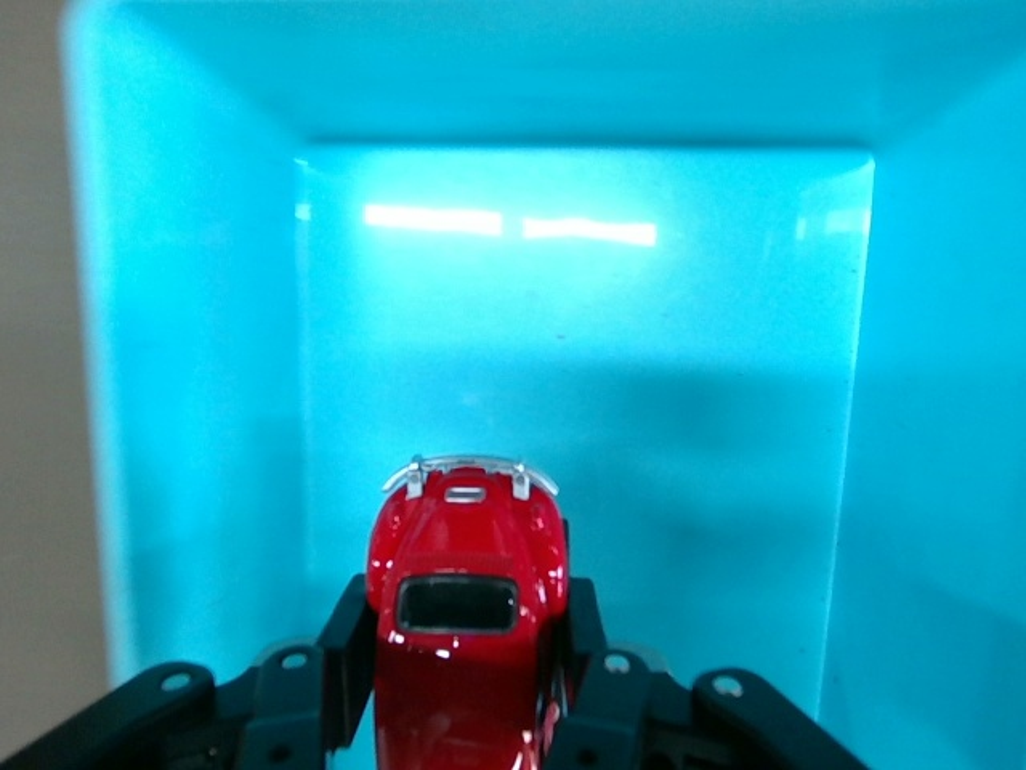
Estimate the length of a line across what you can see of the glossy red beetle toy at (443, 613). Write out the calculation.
True size ≈ 3.8 cm
Endpoints: (377, 613), (563, 613)
Apparent size = 563 - 377 = 186 px
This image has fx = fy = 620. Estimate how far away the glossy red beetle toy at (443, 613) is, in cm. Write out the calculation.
Depth = focal length · true size / apparent size = 620 · 3.8 / 186 = 12.7 cm
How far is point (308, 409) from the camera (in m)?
0.26
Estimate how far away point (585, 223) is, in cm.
23.7
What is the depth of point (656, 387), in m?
0.24
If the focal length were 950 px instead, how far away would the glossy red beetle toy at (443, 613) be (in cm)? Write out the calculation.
Depth = focal length · true size / apparent size = 950 · 3.8 / 186 = 19.4 cm
